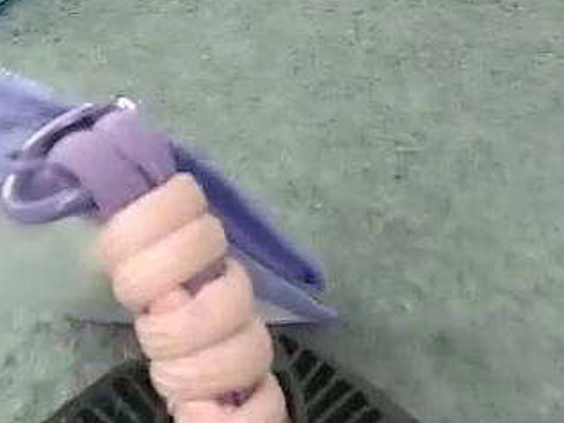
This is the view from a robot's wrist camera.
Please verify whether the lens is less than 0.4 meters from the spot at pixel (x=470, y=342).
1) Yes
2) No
1
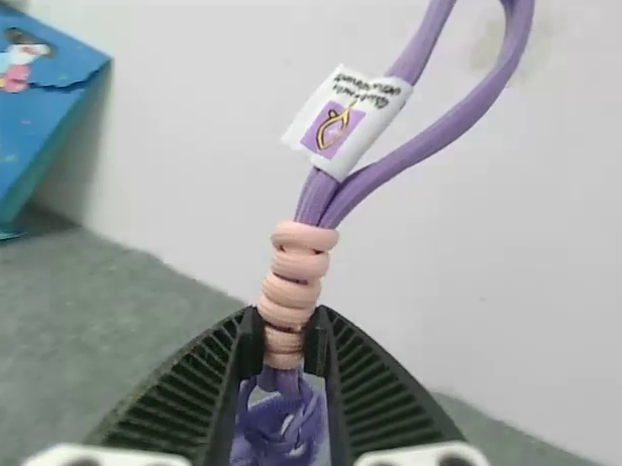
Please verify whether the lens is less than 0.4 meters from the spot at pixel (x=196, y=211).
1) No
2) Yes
1
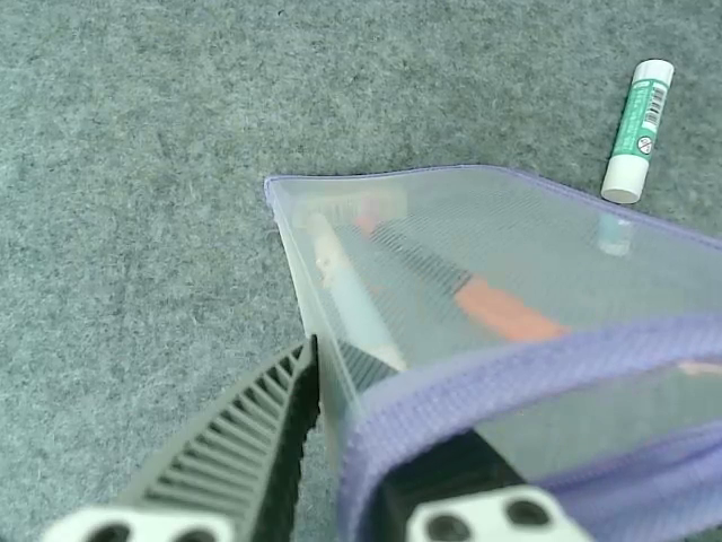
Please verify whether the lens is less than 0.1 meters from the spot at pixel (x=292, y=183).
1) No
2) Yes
1
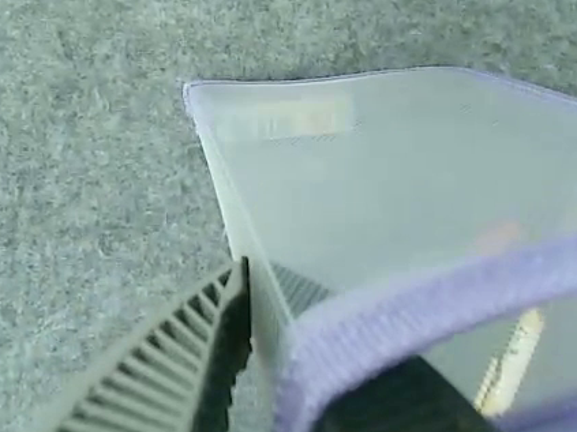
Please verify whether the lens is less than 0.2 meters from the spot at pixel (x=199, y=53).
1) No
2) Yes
1
